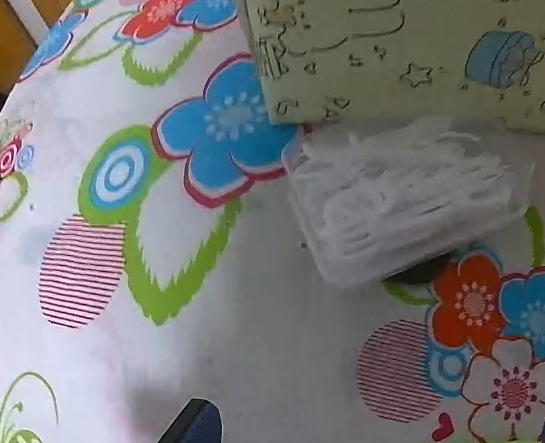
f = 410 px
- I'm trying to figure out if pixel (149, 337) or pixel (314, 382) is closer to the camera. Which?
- Between pixel (149, 337) and pixel (314, 382), the one closer to the camera is pixel (314, 382).
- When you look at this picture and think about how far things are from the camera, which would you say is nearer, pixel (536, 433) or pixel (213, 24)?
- From the camera's viewpoint, the closer of pixel (536, 433) and pixel (213, 24) is pixel (536, 433).
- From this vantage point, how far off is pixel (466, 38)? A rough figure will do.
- From the viewpoint of this photo, pixel (466, 38) is 129 millimeters away.
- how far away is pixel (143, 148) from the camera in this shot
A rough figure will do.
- Seen from the camera, pixel (143, 148) lies at a depth of 212 millimeters.
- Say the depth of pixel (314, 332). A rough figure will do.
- The camera sees pixel (314, 332) at a depth of 150 millimeters.
